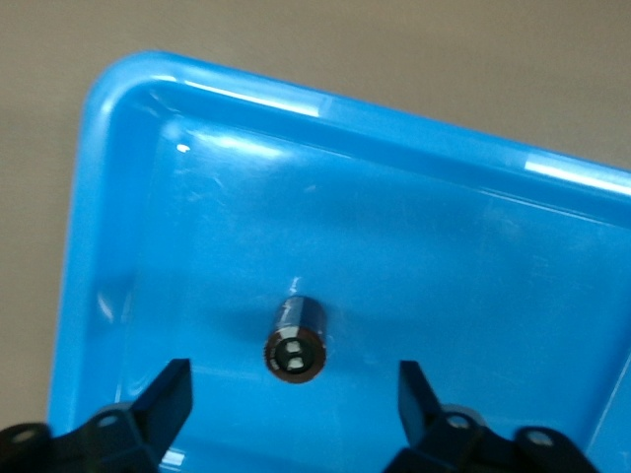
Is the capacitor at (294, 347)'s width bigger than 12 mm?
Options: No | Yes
Yes

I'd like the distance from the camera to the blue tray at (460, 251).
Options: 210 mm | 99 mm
210 mm

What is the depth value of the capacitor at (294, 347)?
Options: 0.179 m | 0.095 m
0.179 m

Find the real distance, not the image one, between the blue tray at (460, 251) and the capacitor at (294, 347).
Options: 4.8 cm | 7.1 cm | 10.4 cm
10.4 cm

